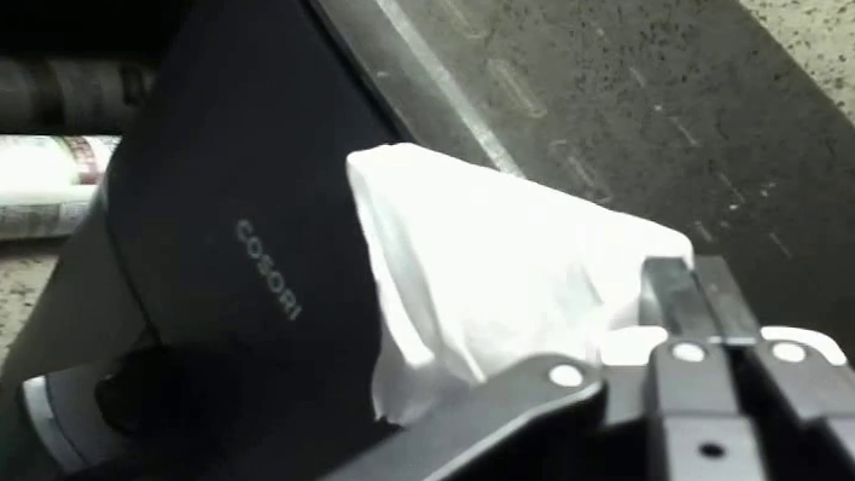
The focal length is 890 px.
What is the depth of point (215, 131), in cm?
27.4
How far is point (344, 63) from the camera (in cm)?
23.3
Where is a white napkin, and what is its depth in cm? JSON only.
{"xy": [504, 259], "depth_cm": 17.0}
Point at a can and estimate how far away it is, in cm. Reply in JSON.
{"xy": [21, 186], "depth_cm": 43.7}
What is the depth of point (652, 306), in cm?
15.2
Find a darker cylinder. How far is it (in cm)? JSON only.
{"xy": [34, 93], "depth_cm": 47.7}
